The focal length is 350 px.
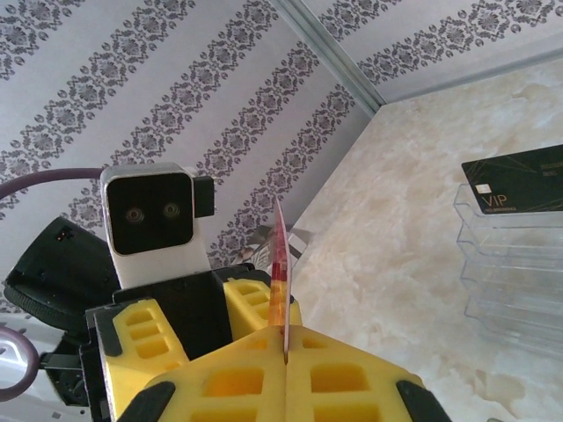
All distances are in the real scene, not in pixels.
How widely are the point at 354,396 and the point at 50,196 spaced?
2.358 feet

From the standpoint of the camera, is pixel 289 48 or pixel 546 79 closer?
pixel 546 79

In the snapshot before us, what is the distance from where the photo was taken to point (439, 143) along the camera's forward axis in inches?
21.52

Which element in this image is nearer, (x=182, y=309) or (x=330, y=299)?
(x=182, y=309)

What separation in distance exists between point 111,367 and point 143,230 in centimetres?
7.5

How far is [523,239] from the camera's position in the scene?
0.341m

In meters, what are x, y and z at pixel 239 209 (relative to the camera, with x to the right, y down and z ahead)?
(-0.094, -0.011, 0.775)

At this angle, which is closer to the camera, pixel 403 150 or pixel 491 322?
pixel 491 322

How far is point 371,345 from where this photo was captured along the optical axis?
40.0 centimetres

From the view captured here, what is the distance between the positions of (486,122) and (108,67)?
654 mm

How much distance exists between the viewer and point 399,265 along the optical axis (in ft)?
1.466

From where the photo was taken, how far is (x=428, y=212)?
468 mm

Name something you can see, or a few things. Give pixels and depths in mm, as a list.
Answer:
- black card (519, 180): 268 mm

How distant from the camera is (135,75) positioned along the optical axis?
2.180 ft

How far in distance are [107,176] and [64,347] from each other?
18.6 centimetres

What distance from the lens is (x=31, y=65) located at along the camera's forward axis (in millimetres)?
597

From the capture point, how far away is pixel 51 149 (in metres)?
0.622

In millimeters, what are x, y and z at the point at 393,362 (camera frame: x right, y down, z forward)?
(119, 157, 364)
